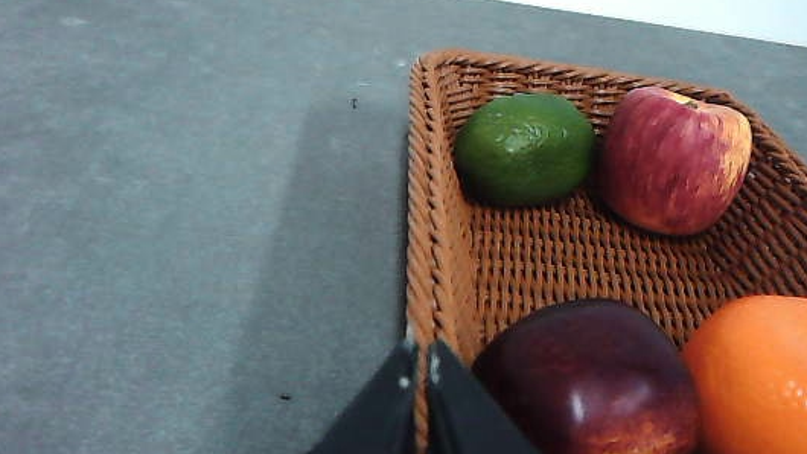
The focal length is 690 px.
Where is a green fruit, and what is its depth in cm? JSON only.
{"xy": [526, 147], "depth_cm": 33.3}
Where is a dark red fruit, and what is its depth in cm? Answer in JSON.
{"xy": [591, 392], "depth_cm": 19.1}
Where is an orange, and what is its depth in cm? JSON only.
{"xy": [797, 398], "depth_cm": 20.6}
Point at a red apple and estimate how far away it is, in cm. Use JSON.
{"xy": [675, 160], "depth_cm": 32.7}
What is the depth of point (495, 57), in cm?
40.4
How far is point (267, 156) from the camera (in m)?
0.393
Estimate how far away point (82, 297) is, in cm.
28.1
